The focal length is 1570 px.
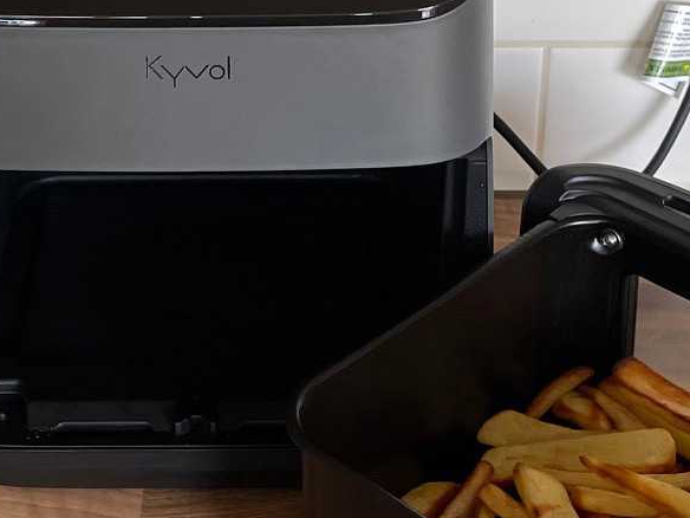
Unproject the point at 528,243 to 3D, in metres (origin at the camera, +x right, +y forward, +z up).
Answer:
(0.08, 0.69, 0.01)

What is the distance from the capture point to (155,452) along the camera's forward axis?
2.32 ft

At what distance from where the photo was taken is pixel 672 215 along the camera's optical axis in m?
0.70

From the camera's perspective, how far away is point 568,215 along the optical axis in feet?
2.33

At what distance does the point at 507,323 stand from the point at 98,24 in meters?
0.23

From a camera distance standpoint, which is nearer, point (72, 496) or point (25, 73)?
point (25, 73)

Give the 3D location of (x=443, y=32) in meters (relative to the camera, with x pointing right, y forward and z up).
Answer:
(0.04, 0.63, 0.09)

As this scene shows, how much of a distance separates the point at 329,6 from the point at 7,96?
0.44ft

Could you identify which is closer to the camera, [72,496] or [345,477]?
[345,477]

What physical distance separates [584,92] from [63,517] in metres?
0.45

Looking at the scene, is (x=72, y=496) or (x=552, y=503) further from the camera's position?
(x=72, y=496)

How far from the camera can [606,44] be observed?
0.98 metres

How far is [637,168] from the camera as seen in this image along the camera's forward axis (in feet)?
3.39

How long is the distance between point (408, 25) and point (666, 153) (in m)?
0.40

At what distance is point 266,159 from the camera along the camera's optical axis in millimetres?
639

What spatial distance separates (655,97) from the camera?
3.27 feet

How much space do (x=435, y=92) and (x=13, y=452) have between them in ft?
0.82

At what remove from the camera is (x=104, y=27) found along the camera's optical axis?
0.62 meters

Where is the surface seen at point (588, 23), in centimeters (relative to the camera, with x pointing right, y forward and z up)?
(15, 97, 15)

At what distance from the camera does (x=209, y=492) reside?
744mm

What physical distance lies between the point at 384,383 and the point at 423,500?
5 centimetres
